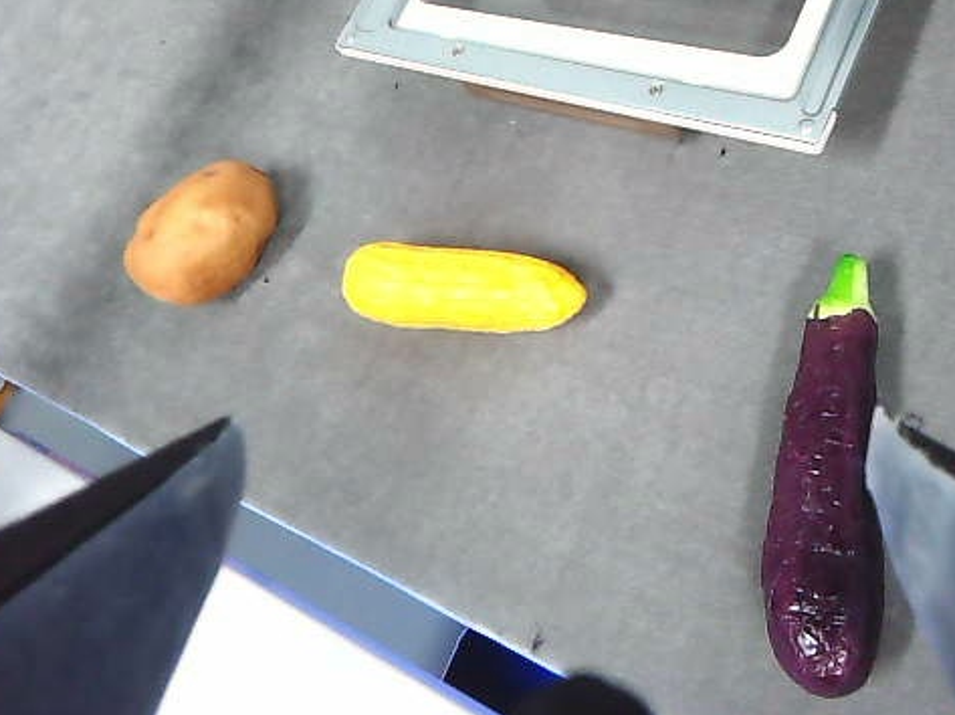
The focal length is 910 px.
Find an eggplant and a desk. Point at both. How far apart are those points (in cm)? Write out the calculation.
Eggplant: pixel (828, 514), depth ≈ 35.0 cm
Desk: pixel (675, 390), depth ≈ 42.5 cm
Offset in the image plane ≈ 6.2 cm
Depth offset = 42.5 - 35.0 = 7.5 cm
Distance = √(offset in the image plane² + depth offset²) = √(6.2² + 7.5²) = 9.7 cm
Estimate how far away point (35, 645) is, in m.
0.084
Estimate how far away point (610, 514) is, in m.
0.416
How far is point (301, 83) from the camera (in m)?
0.588
